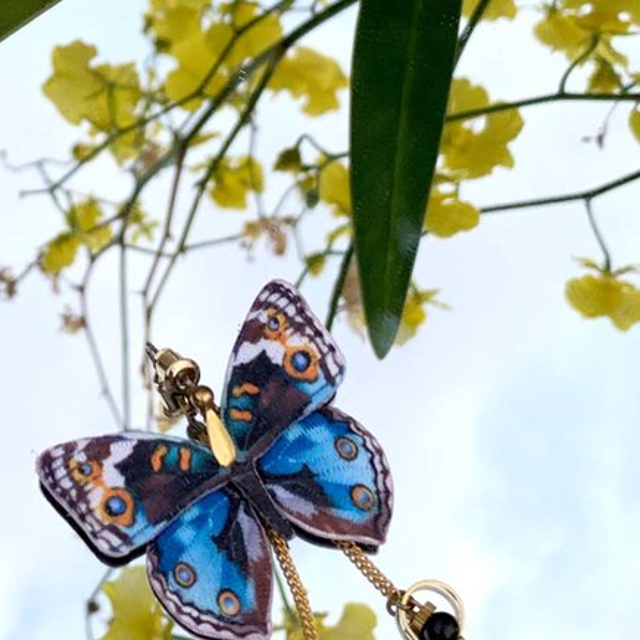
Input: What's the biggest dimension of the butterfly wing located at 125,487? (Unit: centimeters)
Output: approx. 2.2 centimetres
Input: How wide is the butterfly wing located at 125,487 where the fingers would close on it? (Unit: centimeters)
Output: approx. 1.5 centimetres
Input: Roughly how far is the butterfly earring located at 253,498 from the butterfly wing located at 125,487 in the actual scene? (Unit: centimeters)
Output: approx. 1.6 centimetres
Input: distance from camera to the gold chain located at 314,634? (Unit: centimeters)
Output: approx. 22.1 centimetres
